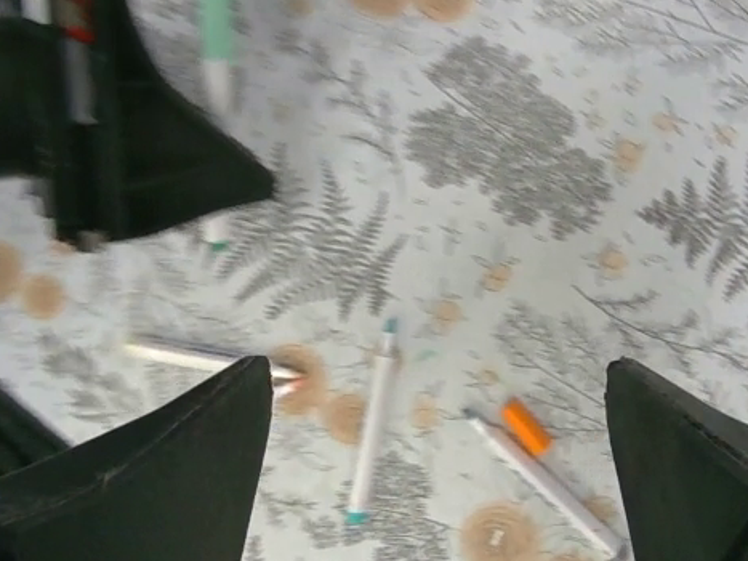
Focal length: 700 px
Want the orange cap located at (526, 430) farther from the image centre? Push it from which side, left or right? Answer: left
Suppose the image were accidentally flipped top-to-bottom. On which side of centre would the orange cap located at (526, 430) then be, right or left? Answer: right
